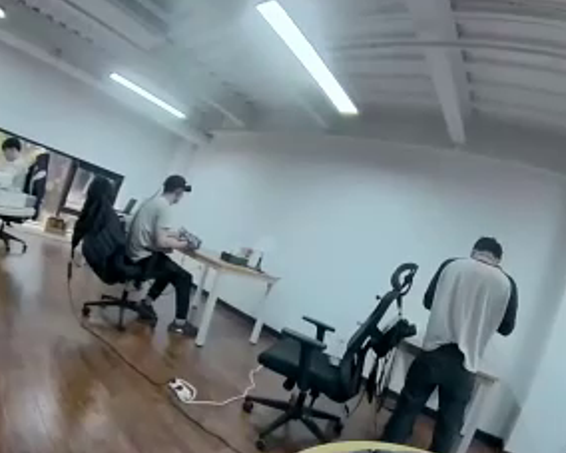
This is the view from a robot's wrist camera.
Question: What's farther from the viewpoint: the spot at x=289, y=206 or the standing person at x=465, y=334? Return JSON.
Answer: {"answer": "spot at x=289, y=206"}

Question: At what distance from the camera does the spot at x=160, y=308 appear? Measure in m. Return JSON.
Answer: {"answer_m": 3.24}

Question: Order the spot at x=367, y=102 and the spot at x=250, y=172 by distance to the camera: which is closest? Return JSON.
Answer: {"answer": "spot at x=367, y=102"}

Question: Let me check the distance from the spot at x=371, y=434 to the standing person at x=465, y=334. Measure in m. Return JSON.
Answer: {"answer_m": 1.12}

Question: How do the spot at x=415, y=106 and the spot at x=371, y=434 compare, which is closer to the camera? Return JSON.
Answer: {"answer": "spot at x=371, y=434"}

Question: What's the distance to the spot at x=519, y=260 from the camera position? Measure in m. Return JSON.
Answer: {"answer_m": 2.11}

